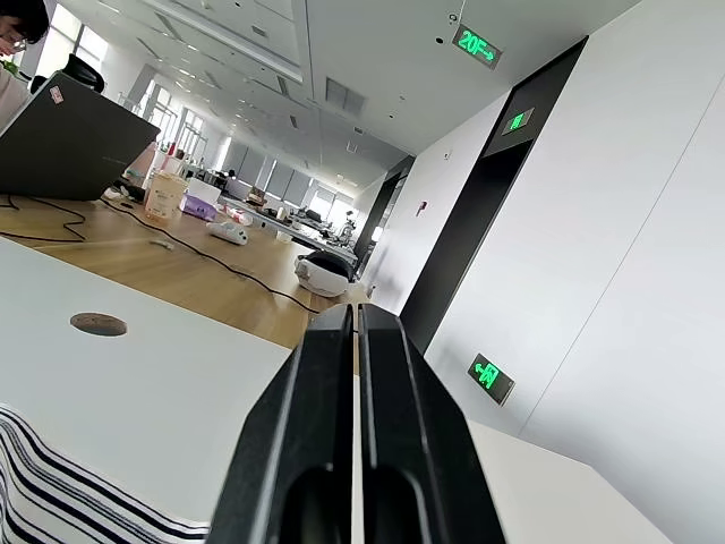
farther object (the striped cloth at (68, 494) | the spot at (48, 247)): The spot at (48, 247).
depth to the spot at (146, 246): 64.6 cm.
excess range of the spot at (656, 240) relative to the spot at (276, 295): 38.3 cm.
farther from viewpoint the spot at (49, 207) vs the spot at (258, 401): The spot at (49, 207).
